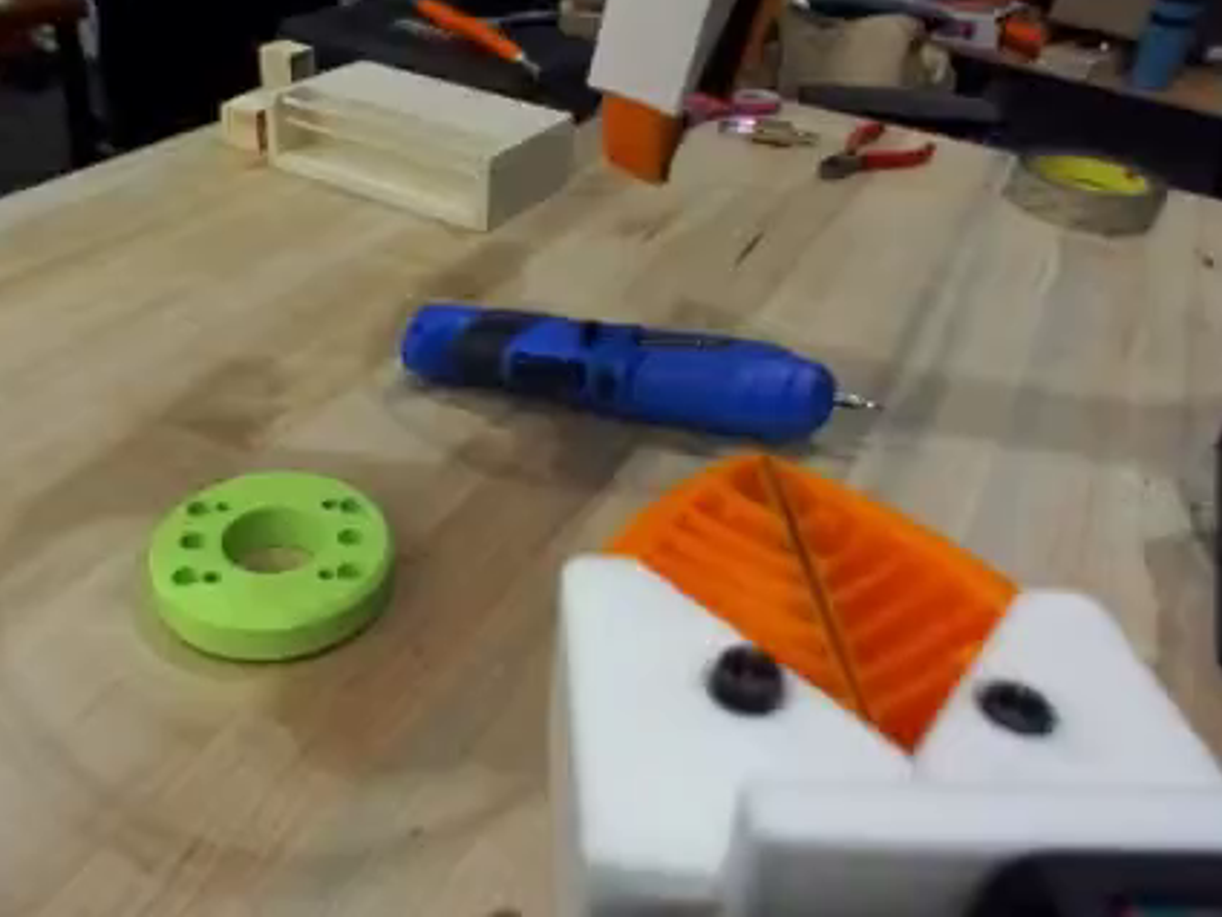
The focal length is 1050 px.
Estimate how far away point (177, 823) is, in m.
0.312
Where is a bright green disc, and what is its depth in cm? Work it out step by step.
Pixel: (275, 543)
Edges: (148, 566), (390, 566)
Apparent span = 390 - 148 = 242 px
Physical span ≈ 8.5 cm
Depth = focal length × physical span / apparent span = 1050 × 8.5 / 242 = 36.9 cm
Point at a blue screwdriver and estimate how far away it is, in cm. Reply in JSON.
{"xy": [698, 382], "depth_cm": 47.8}
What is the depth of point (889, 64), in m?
1.484
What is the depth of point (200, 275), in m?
0.603
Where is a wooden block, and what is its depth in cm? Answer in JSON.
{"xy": [448, 151], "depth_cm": 67.0}
